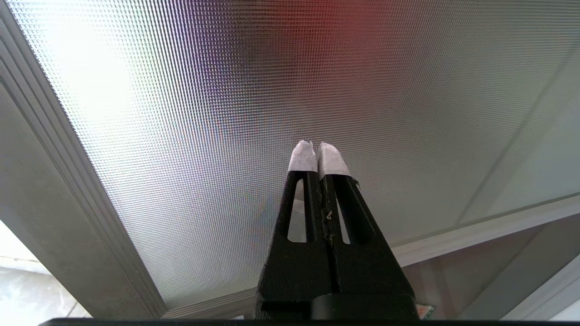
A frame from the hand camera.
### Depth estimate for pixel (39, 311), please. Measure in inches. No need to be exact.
~43 inches.

